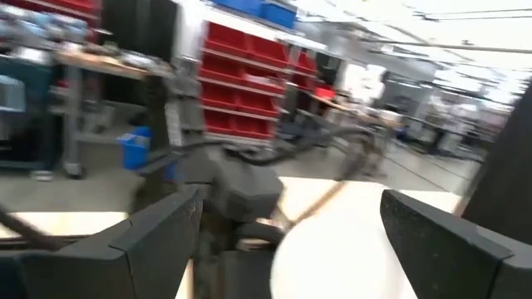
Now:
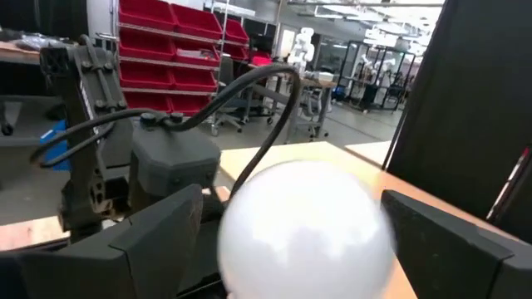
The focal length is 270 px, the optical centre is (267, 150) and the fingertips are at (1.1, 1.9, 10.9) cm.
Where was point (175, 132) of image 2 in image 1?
[251, 165]
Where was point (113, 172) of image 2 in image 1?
[188, 187]
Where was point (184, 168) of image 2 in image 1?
[258, 199]
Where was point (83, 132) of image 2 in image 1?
[169, 149]
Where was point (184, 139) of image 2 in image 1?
[260, 174]
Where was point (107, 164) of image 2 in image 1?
[185, 180]
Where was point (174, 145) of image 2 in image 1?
[249, 177]
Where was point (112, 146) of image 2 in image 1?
[192, 166]
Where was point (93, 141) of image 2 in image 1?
[175, 158]
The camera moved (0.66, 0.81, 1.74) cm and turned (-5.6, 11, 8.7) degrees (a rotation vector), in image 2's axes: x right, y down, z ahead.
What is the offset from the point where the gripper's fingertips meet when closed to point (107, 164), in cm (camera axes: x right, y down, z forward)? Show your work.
Same point in image 1: (185, 180)
Lens distortion: small, but there's too little parallax to triangulate reliably
Depth ≈ 23.9 cm
Right of the camera = (x − centre x) × depth / focal length = (107 − 267) × 23.9 / 270 = -14.2 cm
Down from the camera = (y − centre y) × depth / focal length = (164 − 150) × 23.9 / 270 = 1.2 cm
From the fingertips = (right, down, depth) − fingertips = (-14.2, 1.2, 23.9) − (1.1, 1.9, 10.9) = (-15.3, -0.7, 13.0) cm
If I closed now, would that point be between the fingertips? no
